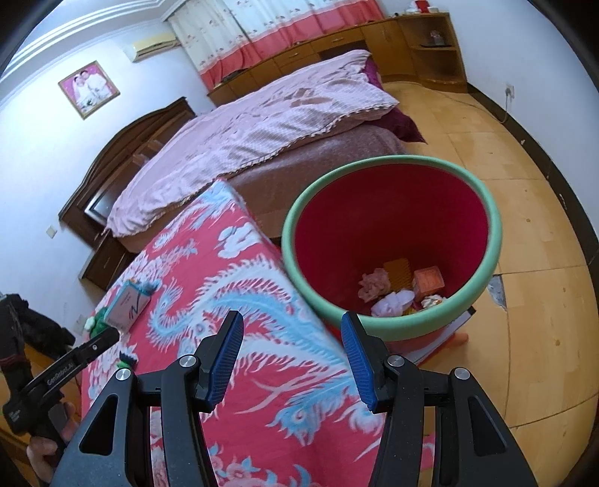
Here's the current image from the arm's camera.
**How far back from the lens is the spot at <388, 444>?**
about 0.041m

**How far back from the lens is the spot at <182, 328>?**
about 0.245m

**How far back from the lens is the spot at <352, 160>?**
about 0.576m

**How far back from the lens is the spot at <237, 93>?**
about 2.536m

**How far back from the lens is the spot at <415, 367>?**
about 0.069m

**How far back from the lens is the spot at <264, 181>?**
about 0.706m

